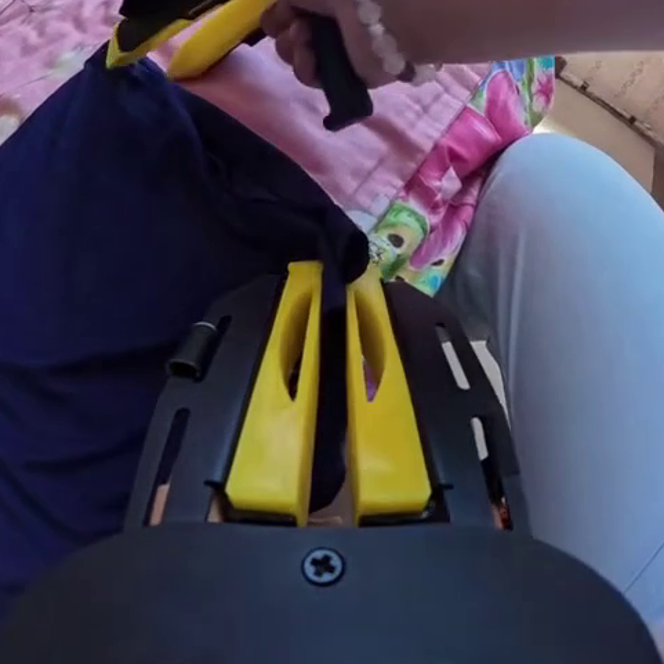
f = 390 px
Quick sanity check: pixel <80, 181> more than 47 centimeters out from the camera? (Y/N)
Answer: N.
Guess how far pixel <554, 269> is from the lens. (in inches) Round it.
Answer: 9 inches.
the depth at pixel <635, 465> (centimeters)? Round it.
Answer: 17 centimeters.
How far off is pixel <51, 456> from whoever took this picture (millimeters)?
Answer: 176 millimeters.
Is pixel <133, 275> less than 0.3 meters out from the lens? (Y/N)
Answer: Y.
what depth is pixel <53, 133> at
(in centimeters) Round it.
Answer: 22 centimeters.
